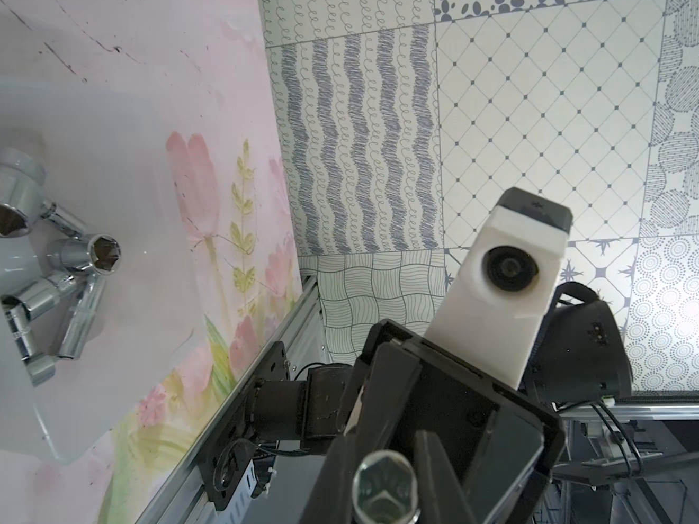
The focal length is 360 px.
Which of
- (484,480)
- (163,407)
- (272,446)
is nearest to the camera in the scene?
(484,480)

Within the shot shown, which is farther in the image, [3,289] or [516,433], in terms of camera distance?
[3,289]

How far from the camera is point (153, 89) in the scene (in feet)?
1.05

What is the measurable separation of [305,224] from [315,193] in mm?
62

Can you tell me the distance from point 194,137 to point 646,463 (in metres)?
0.79

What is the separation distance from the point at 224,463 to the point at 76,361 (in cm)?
19.0

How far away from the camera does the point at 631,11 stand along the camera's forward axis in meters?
0.49

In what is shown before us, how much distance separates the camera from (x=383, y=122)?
620 mm

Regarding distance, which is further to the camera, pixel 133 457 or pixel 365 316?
pixel 365 316

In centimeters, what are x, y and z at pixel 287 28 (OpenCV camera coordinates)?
(-10.1, -37.1, 60.8)

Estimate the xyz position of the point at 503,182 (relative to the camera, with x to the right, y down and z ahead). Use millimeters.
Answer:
(275, -133, 607)

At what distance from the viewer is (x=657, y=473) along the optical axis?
1.763ft

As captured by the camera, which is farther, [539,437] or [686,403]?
[686,403]

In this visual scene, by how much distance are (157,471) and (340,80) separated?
56.6 cm

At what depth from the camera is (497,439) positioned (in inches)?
5.19

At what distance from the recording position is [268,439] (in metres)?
0.42

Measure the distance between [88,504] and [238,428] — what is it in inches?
6.59

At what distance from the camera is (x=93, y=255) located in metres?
0.23

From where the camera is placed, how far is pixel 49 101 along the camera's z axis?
0.773ft

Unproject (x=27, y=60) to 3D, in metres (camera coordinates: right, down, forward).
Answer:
(-0.187, -0.111, 0.224)

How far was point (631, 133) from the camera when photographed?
1.770ft

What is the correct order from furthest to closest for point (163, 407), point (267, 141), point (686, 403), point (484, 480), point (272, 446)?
point (686, 403) > point (267, 141) > point (272, 446) > point (163, 407) > point (484, 480)
